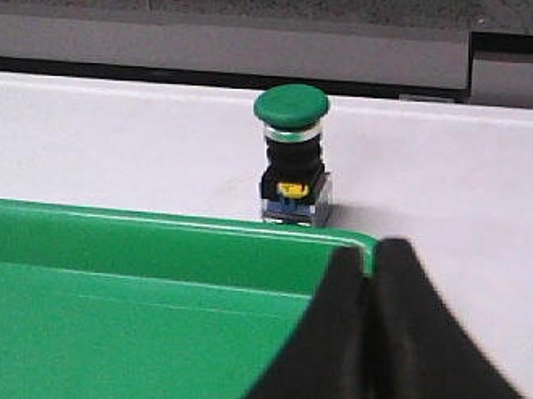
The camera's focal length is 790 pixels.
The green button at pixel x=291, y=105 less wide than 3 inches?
Yes

